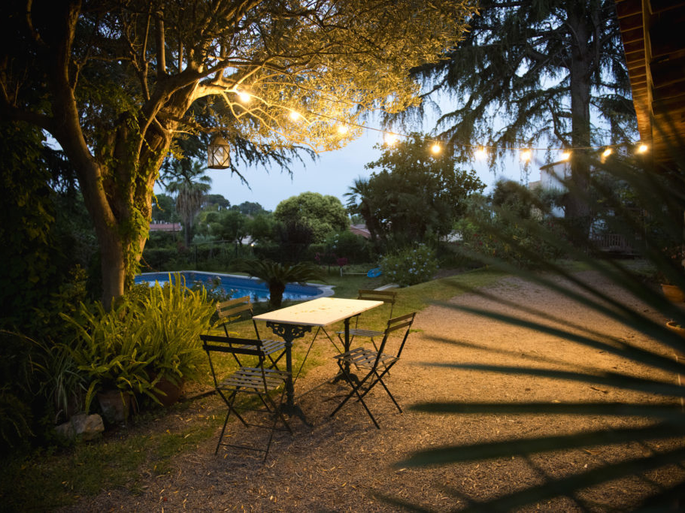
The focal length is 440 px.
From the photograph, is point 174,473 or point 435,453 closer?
point 435,453

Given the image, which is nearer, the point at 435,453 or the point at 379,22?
the point at 435,453

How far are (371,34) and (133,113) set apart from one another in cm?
304

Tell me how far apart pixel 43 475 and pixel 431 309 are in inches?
295

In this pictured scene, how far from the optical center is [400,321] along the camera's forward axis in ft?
13.7

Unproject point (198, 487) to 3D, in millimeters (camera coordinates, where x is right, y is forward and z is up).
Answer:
(-985, 3034, -1585)

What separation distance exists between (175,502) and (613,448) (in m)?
3.40

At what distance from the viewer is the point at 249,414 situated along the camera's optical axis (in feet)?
13.7

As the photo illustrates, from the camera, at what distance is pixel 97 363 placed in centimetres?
403

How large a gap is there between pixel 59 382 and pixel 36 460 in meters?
0.63

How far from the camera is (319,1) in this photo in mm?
5379

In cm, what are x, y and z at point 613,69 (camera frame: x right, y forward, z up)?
(999, 1581, 689)

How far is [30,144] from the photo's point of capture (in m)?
4.28

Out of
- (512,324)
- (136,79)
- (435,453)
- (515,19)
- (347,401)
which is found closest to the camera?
(435,453)

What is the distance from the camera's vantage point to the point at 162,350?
4.43 m

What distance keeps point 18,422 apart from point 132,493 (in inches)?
47.7

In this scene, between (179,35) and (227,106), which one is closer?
(179,35)

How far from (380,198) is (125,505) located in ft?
52.3

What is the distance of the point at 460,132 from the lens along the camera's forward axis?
1703 cm

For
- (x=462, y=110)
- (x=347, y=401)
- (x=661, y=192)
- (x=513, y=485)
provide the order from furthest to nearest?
1. (x=462, y=110)
2. (x=347, y=401)
3. (x=513, y=485)
4. (x=661, y=192)

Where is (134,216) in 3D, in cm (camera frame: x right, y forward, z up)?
(-227, 486, 44)

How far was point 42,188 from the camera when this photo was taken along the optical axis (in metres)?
4.39

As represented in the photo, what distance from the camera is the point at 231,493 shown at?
296cm
